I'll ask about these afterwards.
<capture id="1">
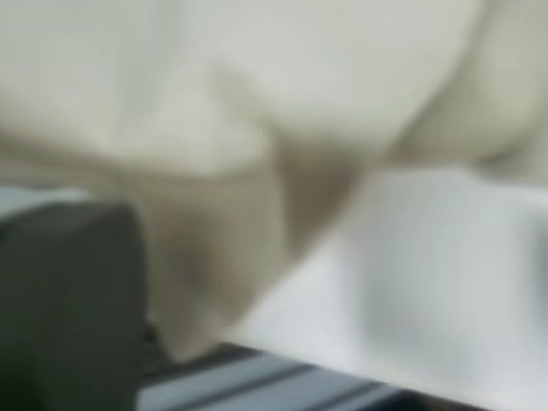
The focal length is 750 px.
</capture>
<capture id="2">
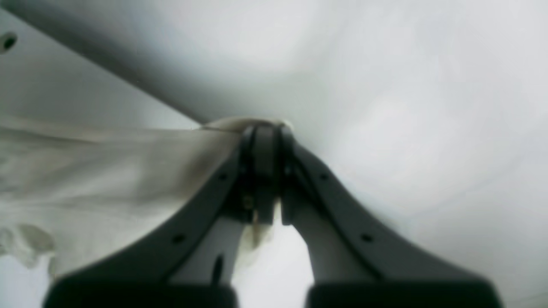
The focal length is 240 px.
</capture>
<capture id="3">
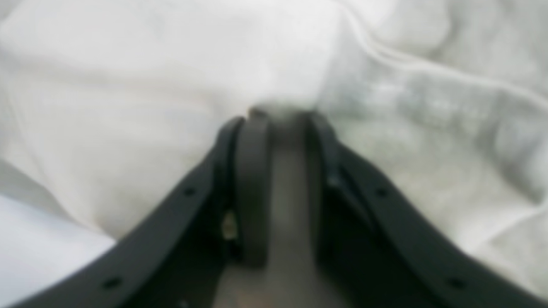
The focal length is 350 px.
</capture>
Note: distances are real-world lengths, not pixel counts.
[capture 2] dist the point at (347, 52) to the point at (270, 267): 0.468 m
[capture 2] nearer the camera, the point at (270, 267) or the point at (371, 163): the point at (270, 267)
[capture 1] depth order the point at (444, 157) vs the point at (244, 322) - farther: the point at (244, 322)
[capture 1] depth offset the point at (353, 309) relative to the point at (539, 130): 0.033 m
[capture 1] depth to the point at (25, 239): 0.082 m
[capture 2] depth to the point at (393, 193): 0.690 m
